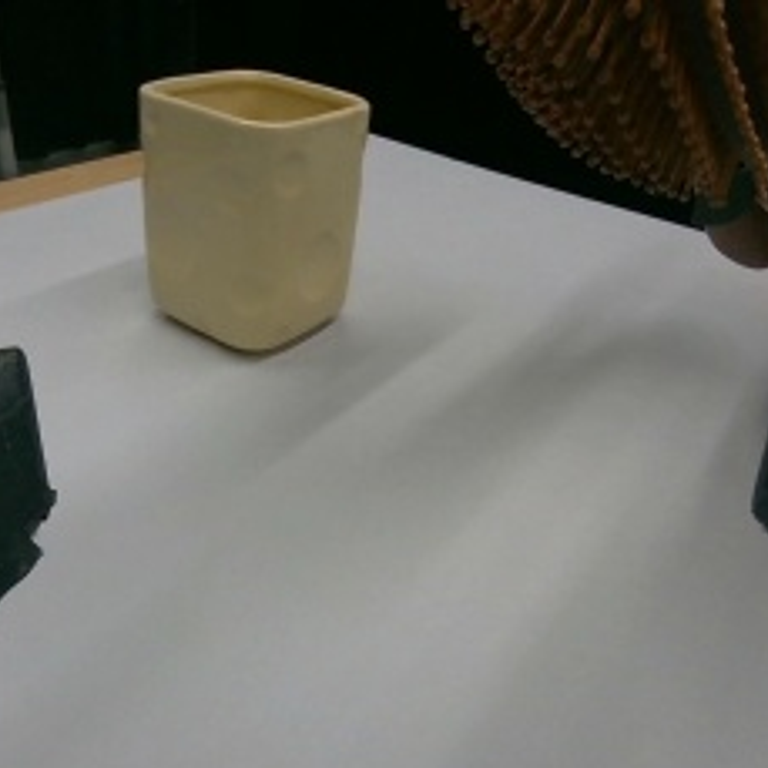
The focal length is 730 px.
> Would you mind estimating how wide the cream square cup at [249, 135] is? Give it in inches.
3.8 inches
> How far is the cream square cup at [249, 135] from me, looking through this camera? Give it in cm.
28.3 centimeters
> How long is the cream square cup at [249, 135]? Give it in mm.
140 millimeters
